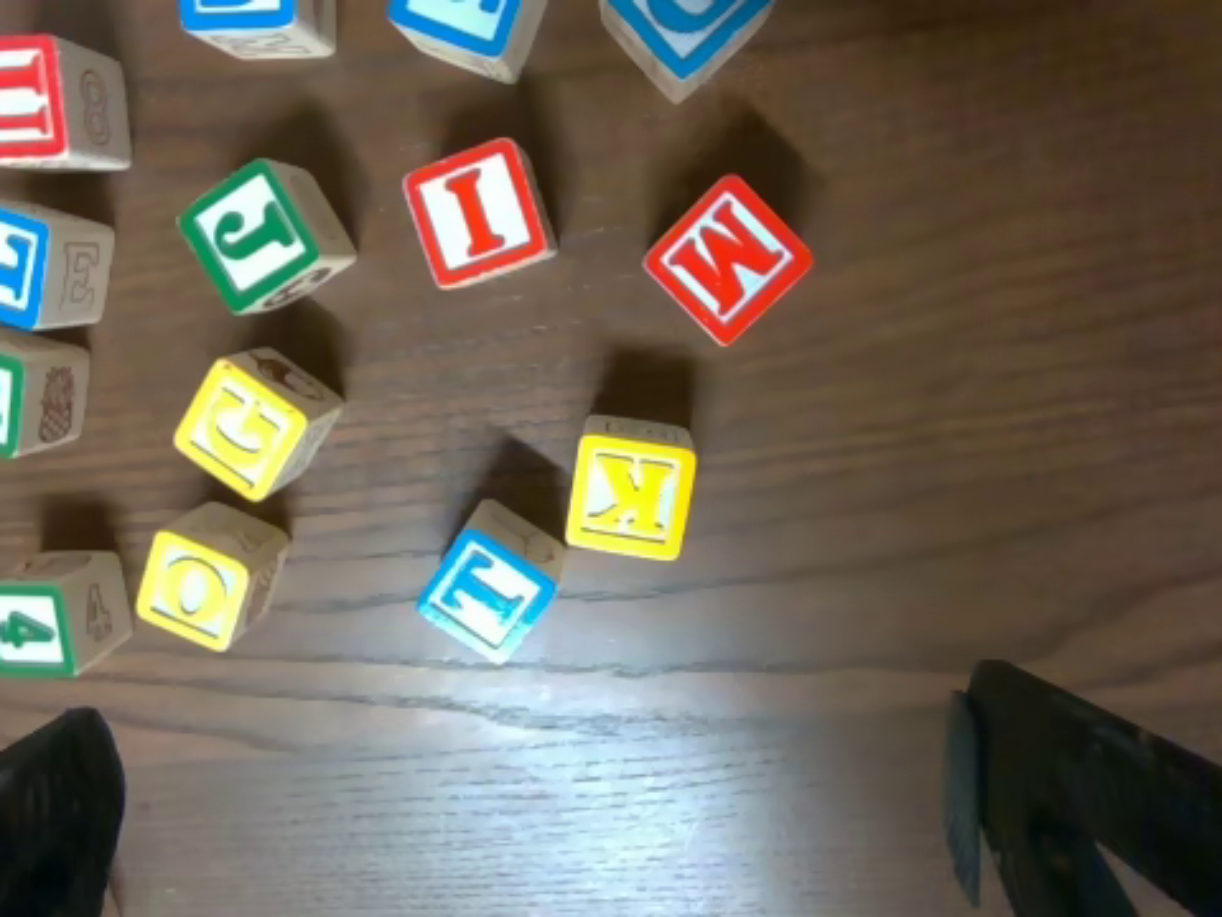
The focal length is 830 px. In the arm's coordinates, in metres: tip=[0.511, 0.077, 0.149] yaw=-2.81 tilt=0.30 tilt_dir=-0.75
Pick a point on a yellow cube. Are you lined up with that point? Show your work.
Yellow cube: pixel (637, 459)
Spot straight below the gripper: (583, 509)
Error right in the image ≈ 0.013 m
Error up in the image ≈ 0.014 m
Image right, in the arm's axes = (cos(yaw), sin(yaw)) = (cos(-2.81), sin(-2.81)) = (-0.946, -0.326)
Image up, in the arm's axes = (-sin(yaw), cos(yaw)) = (0.326, -0.946)
Move = error right × image right + error up × image up = 0.013 × (-0.946, -0.326) + 0.014 × (0.326, -0.946) = (-0.008, -0.017) m
New position = tip + move = (0.511, 0.077) + (-0.008, -0.017) = (0.503, 0.060) m
Distance to move = √((-0.008)² + (-0.017)²) = 0.019 m
Lined up (within 0.02 m)? 0.019 < 0.02, so yes
